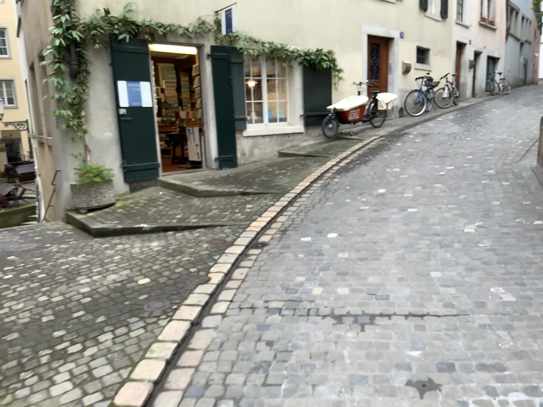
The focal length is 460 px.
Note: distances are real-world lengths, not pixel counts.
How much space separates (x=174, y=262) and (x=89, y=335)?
124 centimetres

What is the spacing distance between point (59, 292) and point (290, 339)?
2055 millimetres

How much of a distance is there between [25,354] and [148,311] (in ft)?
2.60

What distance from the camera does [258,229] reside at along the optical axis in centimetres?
498

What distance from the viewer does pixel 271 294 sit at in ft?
11.3

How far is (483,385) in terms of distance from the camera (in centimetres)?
225

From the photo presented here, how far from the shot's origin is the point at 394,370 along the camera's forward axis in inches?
94.8

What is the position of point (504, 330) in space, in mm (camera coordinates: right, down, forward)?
(1405, 750, 2695)

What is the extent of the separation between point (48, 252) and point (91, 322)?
2043 millimetres

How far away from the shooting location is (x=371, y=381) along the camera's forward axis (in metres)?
2.34

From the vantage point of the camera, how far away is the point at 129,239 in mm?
4992

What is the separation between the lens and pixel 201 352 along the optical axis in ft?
9.04

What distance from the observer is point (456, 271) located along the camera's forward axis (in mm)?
3516

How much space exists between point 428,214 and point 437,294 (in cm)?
188

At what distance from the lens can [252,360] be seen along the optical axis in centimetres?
262

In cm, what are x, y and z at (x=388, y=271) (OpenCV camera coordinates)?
(97, 54, 365)

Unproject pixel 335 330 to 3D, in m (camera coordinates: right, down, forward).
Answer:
(0.43, 0.80, 2.86)

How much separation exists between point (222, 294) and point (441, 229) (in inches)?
90.0
